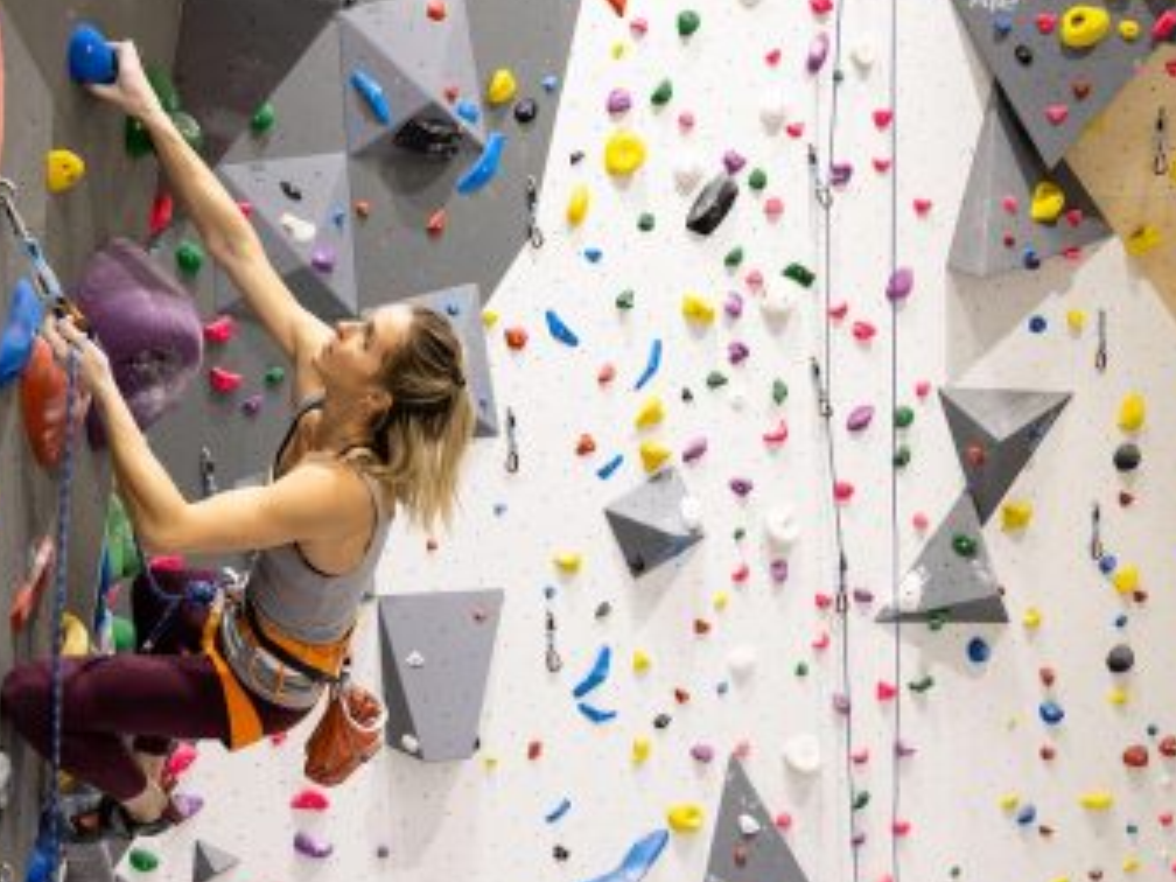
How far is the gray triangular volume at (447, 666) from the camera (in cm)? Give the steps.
Edge pixels: (440, 591), (440, 763)
Real size ≈ 29.3 cm
Size in pixels = 763 − 591 = 172 px
Focal length ≈ 2570 px
Depth = focal length × real size / size in pixels = 2570 × 29.3 / 172 = 437.8 cm
